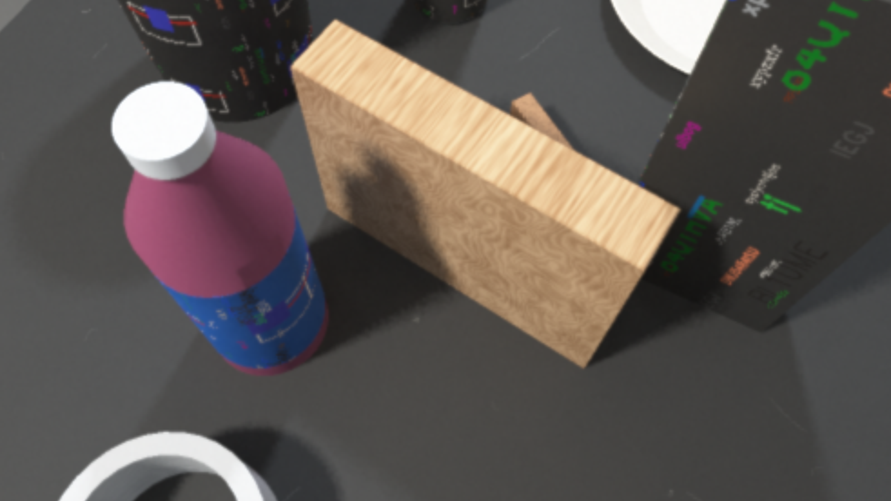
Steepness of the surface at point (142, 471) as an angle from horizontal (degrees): 90
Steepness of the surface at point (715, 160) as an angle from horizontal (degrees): 90
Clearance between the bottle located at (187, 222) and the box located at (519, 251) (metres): 0.04
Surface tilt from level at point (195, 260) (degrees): 65
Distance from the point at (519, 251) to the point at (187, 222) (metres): 0.14
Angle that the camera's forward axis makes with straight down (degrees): 24
